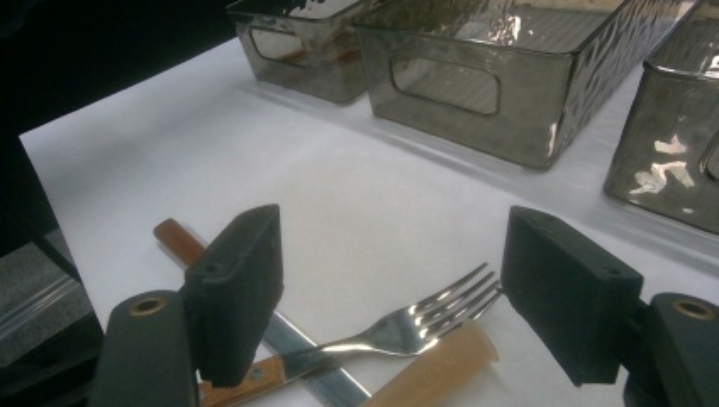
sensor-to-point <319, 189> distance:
26 centimetres.
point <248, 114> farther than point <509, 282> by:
26 centimetres.
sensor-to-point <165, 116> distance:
39 centimetres.
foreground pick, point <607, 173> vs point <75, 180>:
Point <607, 173>.
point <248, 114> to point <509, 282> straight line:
32 centimetres.
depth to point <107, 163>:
34 centimetres.
